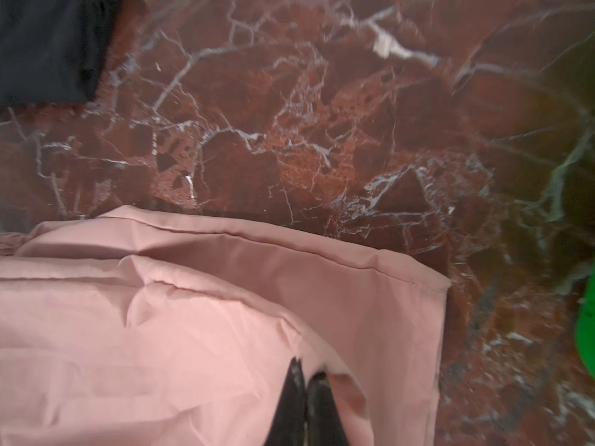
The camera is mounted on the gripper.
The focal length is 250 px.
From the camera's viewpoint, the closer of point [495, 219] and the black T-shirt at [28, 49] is point [495, 219].
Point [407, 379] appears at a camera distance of 0.19 m.
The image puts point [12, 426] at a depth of 0.24 m.
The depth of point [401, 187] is 0.22 m.
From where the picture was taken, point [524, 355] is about 0.18 m away.
